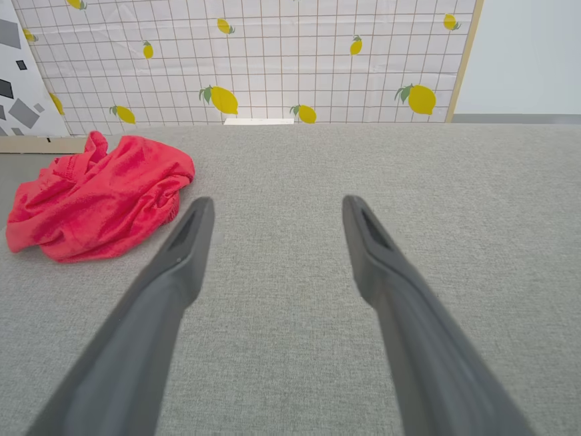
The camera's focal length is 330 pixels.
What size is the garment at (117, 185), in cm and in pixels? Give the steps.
Physical size ≈ 15.5 cm
Opposite edges: (38, 245), (171, 146)
Apparent size = √((171 − 38)² + (245 − 146)²) = 166 px
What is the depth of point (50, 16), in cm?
89.1
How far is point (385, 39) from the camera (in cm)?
84.9
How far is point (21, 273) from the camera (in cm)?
29.4
